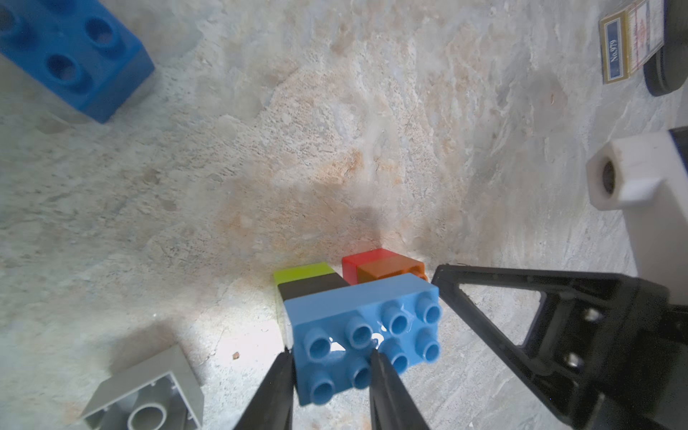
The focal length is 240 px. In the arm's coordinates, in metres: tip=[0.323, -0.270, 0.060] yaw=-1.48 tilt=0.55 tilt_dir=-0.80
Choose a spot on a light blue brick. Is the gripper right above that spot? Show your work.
Light blue brick: at (361, 305)
Where the gripper would land: (334, 362)
Gap right in the image ≈ 0.005 m
Gap up in the image ≈ 0.025 m
Image right, in the arm's axes = (cos(yaw), sin(yaw)) = (cos(-1.48), sin(-1.48)) = (0.091, -0.996)
Image up, in the arm's axes = (-sin(yaw), cos(yaw)) = (0.996, 0.091)
Move = gap right · image right + gap up · image up = 0.005 · (0.091, -0.996) + 0.025 · (0.996, 0.091) = (0.025, -0.003) m
Target = tip + move = (0.323, -0.270) + (0.025, -0.003) = (0.348, -0.273) m
Length of the move = √(0.025² + (-0.003)²) = 0.025 m
Lined up (within 0.02 m)? 0.025 ≥ 0.02, so no
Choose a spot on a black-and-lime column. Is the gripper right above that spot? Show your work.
Black-and-lime column: at (309, 283)
Where the gripper would land: (334, 362)
Gap right in the image ≈ -0.002 m
Gap up in the image ≈ 0.022 m
Image right, in the arm's axes = (cos(yaw), sin(yaw)) = (cos(-1.48), sin(-1.48)) = (0.091, -0.996)
Image up, in the arm's axes = (-sin(yaw), cos(yaw)) = (0.996, 0.091)
Move = gap right · image right + gap up · image up = -0.002 · (0.091, -0.996) + 0.022 · (0.996, 0.091) = (0.022, 0.004) m
Target = tip + move = (0.323, -0.270) + (0.022, 0.004) = (0.345, -0.266) m
Length of the move = √(0.022² + 0.004²) = 0.022 m
Lined up (within 0.02 m)? 0.022 ≥ 0.02, so no
